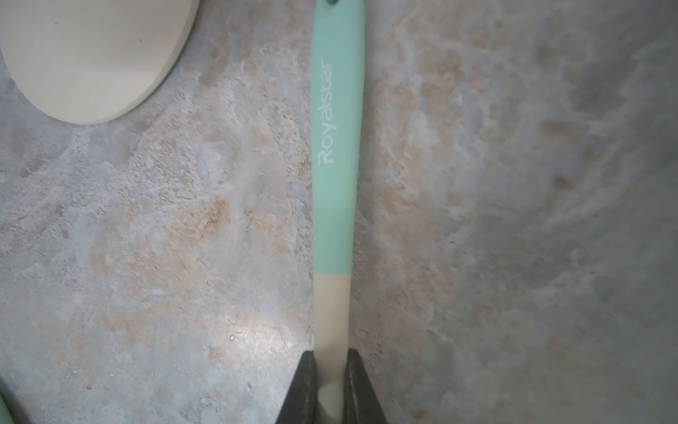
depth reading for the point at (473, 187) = 89 mm
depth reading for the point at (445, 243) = 91 mm
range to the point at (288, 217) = 106 mm
